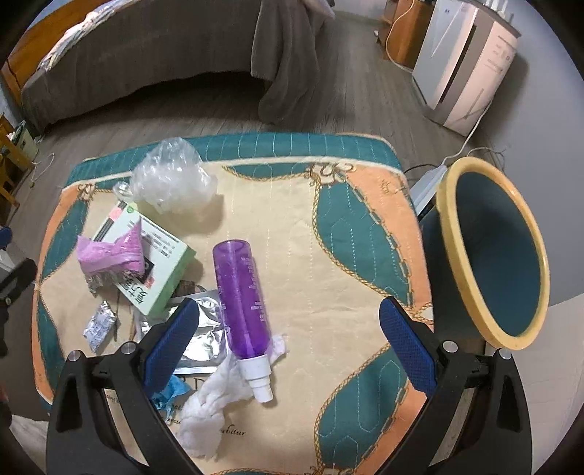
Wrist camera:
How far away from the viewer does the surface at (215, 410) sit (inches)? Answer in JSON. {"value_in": 5.0}
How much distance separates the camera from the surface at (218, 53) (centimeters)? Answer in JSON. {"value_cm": 43.6}
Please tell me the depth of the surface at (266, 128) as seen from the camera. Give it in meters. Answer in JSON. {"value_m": 0.587}
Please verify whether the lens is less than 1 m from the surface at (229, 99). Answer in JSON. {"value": true}
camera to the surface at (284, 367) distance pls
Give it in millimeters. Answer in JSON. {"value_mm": 156}
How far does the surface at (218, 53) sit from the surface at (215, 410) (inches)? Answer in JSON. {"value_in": 28.3}
